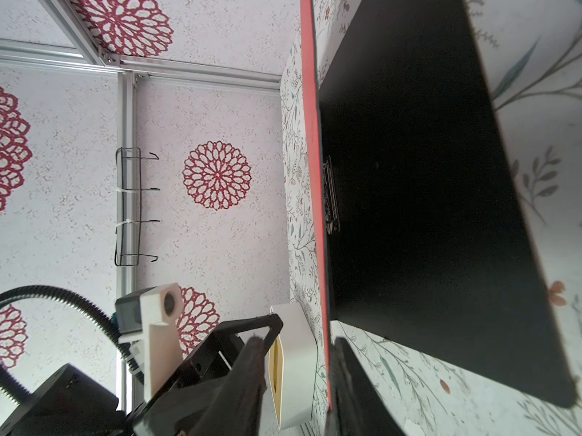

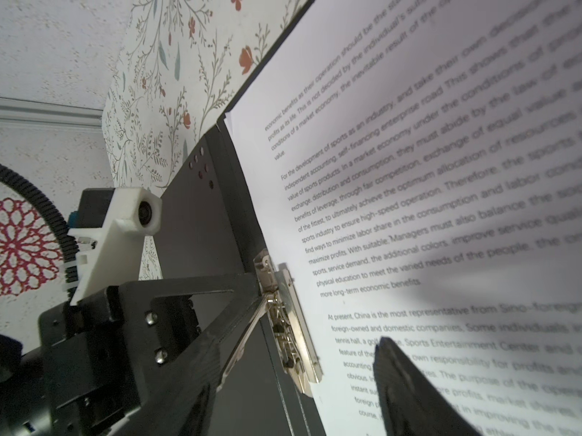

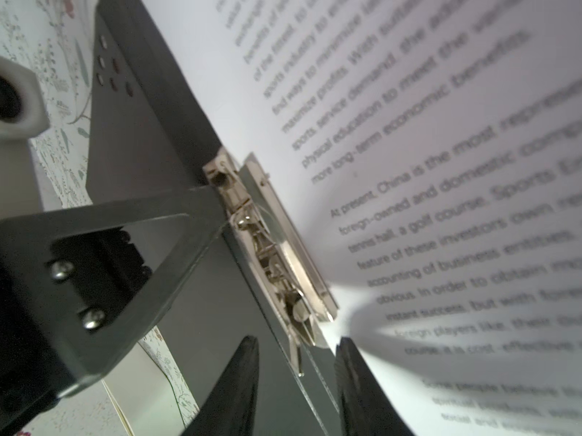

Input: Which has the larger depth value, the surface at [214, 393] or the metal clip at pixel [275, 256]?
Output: The metal clip at pixel [275, 256]
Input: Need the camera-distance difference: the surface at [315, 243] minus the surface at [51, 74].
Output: -145mm
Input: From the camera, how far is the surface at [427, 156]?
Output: 61mm
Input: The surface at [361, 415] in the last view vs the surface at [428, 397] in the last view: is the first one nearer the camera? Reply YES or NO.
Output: YES
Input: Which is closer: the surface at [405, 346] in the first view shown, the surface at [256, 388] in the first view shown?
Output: The surface at [256, 388] in the first view shown
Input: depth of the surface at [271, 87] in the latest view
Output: 82mm
